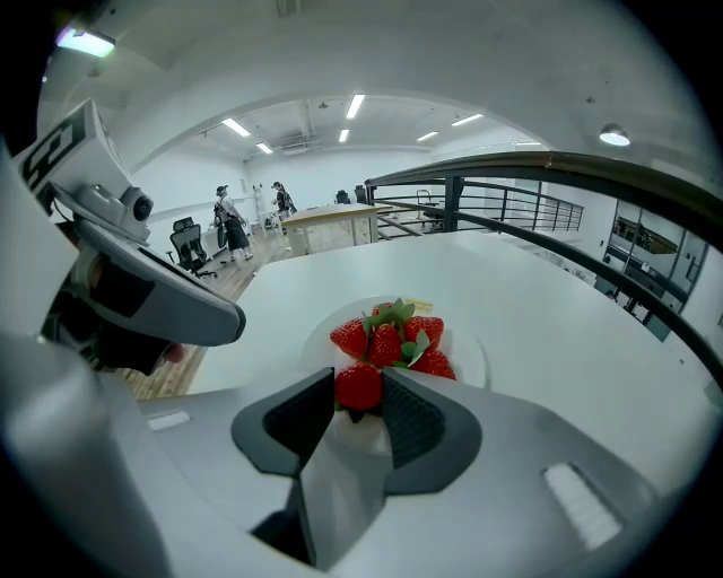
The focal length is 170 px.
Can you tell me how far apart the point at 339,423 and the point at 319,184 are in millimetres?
6594

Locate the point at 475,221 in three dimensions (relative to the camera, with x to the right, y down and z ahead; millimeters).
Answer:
(453, -250, 572)

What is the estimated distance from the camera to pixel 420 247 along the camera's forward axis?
0.363 metres

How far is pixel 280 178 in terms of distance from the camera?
5.145 m

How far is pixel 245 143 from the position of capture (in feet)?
12.376

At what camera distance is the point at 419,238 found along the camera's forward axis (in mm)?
419

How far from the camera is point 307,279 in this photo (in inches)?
11.66

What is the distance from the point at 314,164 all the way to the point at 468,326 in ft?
22.065

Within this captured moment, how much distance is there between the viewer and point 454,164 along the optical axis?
553 millimetres

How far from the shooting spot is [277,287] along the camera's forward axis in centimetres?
28.5

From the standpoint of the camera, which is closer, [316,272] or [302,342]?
[302,342]

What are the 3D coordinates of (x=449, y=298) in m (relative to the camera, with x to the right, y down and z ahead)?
(0.115, 0.018, 0.204)

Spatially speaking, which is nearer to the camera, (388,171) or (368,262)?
(368,262)

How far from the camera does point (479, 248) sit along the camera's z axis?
13.01 inches

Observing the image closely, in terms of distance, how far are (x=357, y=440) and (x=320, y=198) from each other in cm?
648.5

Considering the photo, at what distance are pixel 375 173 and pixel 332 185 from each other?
1.604 metres

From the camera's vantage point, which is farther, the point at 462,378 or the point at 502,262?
the point at 502,262

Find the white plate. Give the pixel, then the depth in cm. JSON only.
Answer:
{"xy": [469, 340], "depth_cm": 13.5}
